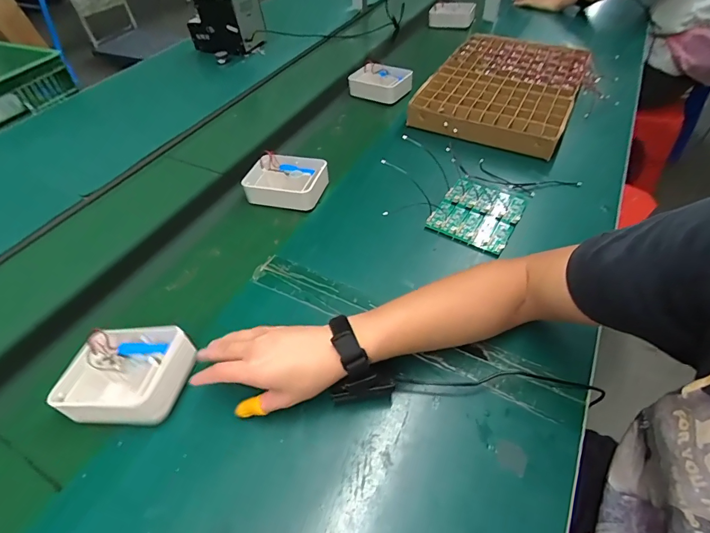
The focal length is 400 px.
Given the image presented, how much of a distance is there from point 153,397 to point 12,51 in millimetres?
1331

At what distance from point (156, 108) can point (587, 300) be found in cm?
102.3

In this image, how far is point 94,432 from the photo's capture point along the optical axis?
1.410 feet

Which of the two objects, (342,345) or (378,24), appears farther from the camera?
(378,24)

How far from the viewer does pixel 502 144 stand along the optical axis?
0.734 metres

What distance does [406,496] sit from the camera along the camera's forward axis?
38.2 centimetres

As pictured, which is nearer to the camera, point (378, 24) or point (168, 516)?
point (168, 516)

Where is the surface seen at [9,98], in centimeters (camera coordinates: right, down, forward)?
(-85.8, -41.6, 98.3)

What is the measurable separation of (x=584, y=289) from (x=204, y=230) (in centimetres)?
52.9

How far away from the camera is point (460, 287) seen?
44.5 cm

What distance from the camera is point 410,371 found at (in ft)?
1.519

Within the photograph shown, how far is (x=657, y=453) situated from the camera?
321 mm

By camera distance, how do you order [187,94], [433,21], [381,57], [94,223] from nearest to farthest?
1. [94,223]
2. [187,94]
3. [433,21]
4. [381,57]

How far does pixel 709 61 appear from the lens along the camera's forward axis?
3.928 feet

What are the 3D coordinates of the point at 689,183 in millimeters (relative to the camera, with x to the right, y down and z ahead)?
(1155, -288, 1362)

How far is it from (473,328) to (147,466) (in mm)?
371

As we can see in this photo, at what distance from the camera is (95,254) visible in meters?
0.771

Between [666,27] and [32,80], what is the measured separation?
172.7 centimetres

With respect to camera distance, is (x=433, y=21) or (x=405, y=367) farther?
(x=433, y=21)

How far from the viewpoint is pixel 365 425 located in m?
0.426

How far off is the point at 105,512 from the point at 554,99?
3.055 ft

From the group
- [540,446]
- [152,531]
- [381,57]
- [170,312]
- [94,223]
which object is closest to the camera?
[152,531]

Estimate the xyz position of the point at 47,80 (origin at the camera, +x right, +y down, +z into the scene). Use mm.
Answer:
(-801, -485, 1030)
